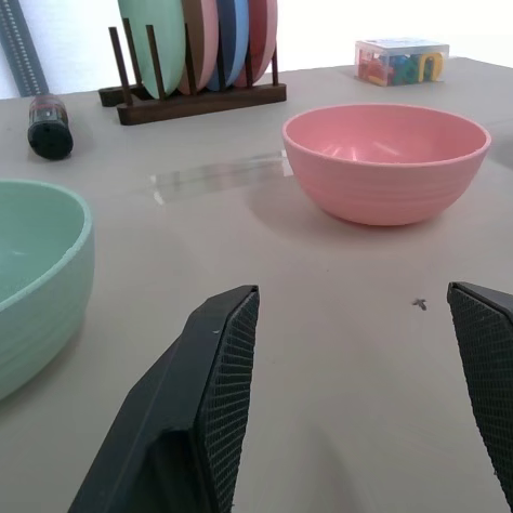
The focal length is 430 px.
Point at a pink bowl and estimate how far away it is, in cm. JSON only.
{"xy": [379, 165], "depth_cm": 23.1}
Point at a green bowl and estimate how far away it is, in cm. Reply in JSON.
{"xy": [33, 240], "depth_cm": 21.6}
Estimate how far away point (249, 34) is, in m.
0.508
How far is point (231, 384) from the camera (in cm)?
7.4
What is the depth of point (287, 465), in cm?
14.5
